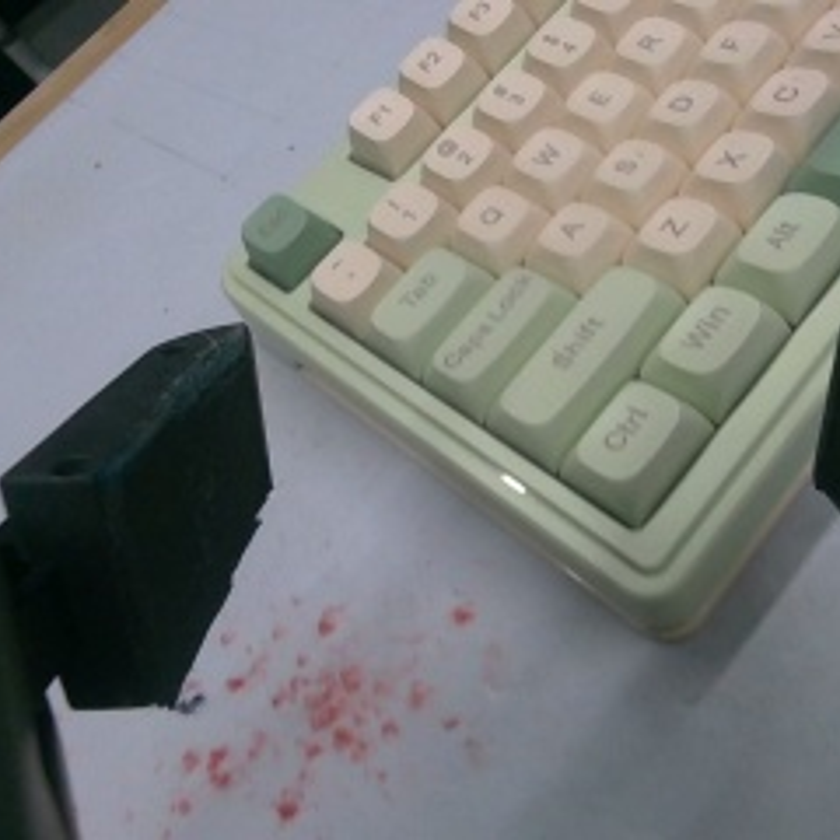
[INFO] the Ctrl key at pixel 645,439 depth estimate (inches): 5.0
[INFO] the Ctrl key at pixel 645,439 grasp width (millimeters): 17
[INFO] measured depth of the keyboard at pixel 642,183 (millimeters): 154
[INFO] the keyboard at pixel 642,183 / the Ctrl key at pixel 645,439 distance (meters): 0.058
